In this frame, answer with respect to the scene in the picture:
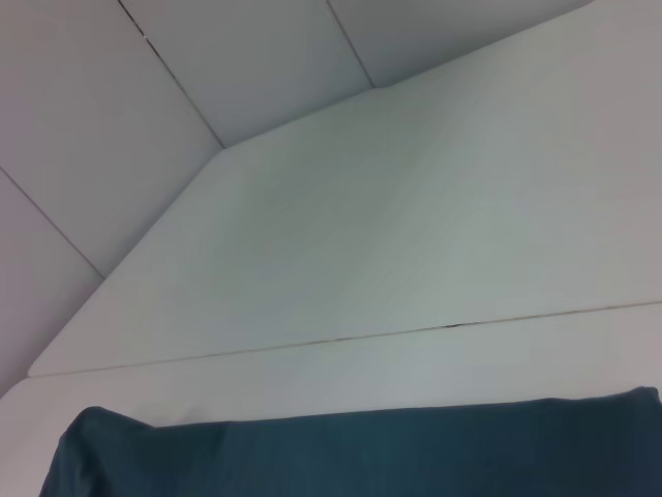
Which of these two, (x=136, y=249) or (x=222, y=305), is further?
(x=136, y=249)

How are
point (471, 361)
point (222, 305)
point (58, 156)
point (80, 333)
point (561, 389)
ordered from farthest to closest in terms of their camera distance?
1. point (58, 156)
2. point (80, 333)
3. point (222, 305)
4. point (471, 361)
5. point (561, 389)

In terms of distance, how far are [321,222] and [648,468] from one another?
50.2 cm

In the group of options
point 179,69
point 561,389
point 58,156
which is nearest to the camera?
point 561,389

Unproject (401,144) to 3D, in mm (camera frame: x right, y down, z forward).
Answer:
(85, -139, 813)

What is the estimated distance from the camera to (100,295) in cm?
100.2

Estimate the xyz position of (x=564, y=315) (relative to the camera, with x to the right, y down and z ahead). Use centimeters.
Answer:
(15.4, 4.3, 42.6)

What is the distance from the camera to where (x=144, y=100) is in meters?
1.175

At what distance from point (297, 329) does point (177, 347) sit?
0.593 feet

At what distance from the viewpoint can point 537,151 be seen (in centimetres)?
61.5

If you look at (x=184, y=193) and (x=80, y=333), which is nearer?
(x=80, y=333)

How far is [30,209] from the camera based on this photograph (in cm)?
100.2

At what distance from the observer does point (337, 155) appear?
91.2 centimetres

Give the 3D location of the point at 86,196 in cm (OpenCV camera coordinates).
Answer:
(-42.6, -9.4, 107.7)

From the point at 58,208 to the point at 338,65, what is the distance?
1.705 ft

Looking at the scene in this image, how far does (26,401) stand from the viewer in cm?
83.0

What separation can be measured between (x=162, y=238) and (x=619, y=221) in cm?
77.2

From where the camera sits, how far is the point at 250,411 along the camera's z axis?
53.5cm

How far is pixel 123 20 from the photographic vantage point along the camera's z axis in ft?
3.772

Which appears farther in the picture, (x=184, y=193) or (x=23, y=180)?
(x=184, y=193)

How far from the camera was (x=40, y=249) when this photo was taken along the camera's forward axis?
39.74 inches

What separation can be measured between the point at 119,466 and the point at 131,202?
68.8cm

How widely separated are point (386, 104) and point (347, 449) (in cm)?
65.2
